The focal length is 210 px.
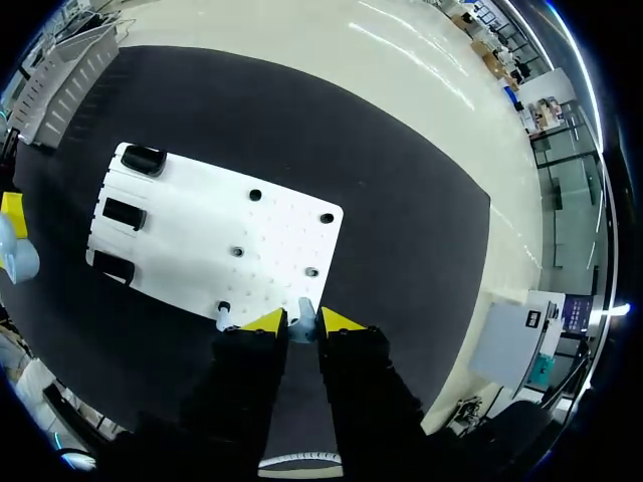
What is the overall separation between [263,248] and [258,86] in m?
0.209

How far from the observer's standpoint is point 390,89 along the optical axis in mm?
289

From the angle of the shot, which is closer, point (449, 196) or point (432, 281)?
point (432, 281)

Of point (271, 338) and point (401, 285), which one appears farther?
point (401, 285)

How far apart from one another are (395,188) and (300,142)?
14.1 centimetres

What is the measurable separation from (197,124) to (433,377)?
1.845 ft

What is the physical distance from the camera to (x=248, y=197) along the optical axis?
0.214 meters

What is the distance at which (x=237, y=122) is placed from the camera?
0.708ft

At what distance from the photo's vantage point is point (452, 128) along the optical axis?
0.341 metres

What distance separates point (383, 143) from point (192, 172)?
250 millimetres

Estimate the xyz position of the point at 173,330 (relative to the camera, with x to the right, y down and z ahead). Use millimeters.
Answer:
(-152, 109, 185)

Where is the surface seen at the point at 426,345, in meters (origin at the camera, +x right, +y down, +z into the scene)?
(0.198, 0.189, 0.283)

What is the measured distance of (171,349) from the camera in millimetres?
181

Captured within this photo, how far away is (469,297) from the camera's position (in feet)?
1.051

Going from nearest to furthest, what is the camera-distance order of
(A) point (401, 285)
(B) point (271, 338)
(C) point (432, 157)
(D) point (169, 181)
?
(B) point (271, 338), (D) point (169, 181), (A) point (401, 285), (C) point (432, 157)

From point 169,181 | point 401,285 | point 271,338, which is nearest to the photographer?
point 271,338

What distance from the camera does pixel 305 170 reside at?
236 mm

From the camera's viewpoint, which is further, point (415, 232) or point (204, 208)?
point (415, 232)

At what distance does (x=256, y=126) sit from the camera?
222mm

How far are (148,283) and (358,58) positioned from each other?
0.462m

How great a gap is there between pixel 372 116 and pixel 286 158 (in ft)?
0.494

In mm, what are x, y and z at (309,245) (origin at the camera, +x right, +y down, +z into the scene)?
(1, 12, 230)

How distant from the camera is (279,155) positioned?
228 mm
